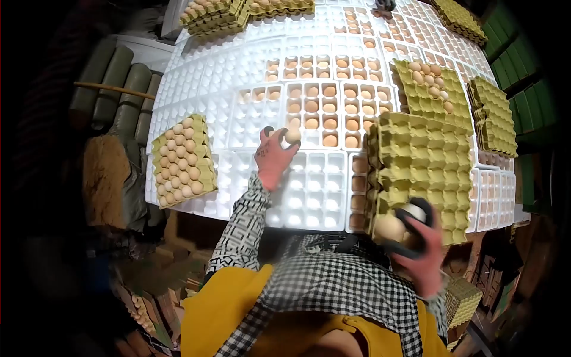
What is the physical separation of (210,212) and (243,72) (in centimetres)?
55.7

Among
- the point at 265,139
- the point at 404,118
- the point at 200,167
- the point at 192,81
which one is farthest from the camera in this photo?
the point at 192,81

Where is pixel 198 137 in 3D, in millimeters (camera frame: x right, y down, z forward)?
(-304, -157, 554)

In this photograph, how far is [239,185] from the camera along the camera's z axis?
0.599 meters

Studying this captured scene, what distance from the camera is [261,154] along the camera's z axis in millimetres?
417

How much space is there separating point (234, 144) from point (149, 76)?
1.283 meters

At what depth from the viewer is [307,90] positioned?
21.90 inches

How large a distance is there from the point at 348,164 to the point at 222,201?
43.5 centimetres

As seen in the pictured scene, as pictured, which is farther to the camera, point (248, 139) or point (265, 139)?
point (248, 139)

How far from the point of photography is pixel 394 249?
0.213m

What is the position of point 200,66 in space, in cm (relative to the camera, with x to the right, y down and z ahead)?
(-40.4, -54.3, 64.7)

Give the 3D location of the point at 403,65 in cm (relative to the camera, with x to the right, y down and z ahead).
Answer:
(40.2, -41.2, 43.7)

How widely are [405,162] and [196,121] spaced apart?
0.640 m

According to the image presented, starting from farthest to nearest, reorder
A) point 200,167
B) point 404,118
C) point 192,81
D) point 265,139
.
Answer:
point 192,81, point 200,167, point 265,139, point 404,118

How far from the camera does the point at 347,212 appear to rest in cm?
51.9

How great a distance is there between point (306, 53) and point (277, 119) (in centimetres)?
29.3

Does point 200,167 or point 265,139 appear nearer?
point 265,139

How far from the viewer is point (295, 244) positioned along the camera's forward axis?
0.499 metres

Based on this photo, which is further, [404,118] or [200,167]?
[200,167]

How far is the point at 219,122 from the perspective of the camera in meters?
0.622

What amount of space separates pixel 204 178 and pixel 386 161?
0.516m

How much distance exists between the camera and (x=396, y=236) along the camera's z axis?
8.30 inches

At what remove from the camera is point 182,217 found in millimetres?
1649
